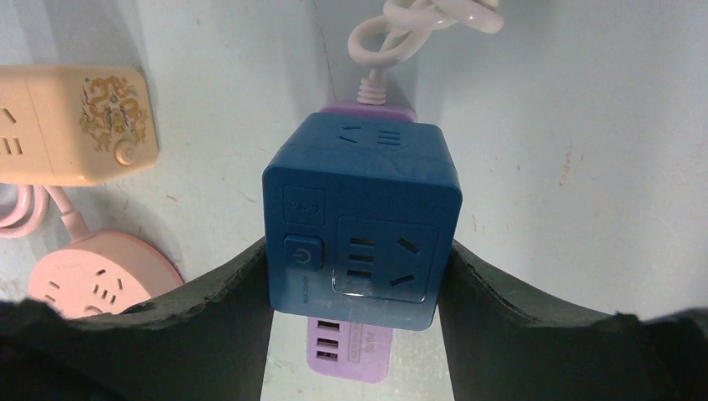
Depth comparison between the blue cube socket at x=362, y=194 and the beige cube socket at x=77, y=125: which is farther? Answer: That would be the beige cube socket.
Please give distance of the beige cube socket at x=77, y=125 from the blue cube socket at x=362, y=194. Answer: Approximately 15cm.
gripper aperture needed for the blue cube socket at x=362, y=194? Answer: That'd be about 6cm.
